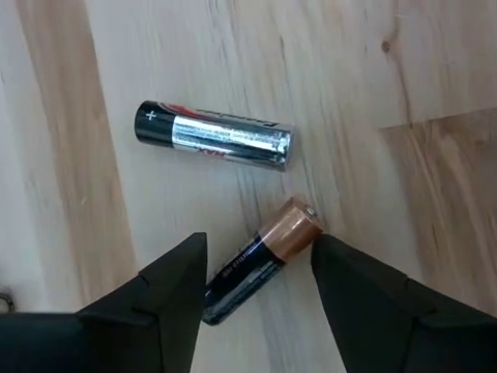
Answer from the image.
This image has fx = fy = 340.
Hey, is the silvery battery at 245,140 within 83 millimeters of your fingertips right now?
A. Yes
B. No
A

